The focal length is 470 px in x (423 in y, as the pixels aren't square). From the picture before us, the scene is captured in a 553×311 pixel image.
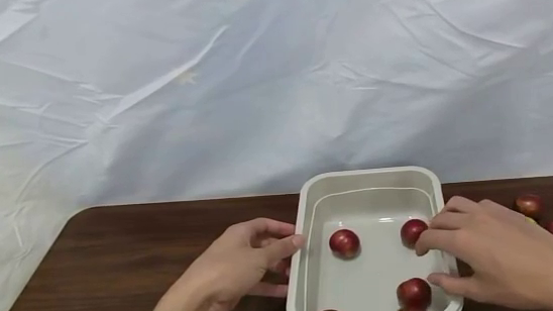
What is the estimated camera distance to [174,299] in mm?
398

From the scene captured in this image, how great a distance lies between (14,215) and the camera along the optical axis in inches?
25.89

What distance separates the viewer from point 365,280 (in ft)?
1.69

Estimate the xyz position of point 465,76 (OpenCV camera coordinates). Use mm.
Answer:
(191, -91, 454)

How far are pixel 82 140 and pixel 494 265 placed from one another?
0.49 meters

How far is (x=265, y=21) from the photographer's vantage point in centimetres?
47.4

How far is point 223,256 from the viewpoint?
432mm

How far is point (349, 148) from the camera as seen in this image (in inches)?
22.81

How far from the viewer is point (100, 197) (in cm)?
70.7

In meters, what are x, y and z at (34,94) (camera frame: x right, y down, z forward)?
(-0.244, -0.069, 0.567)

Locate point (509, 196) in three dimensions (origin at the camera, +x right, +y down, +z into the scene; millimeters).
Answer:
(284, 56, 530)

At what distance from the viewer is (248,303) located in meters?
0.53

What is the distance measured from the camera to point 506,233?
333 mm
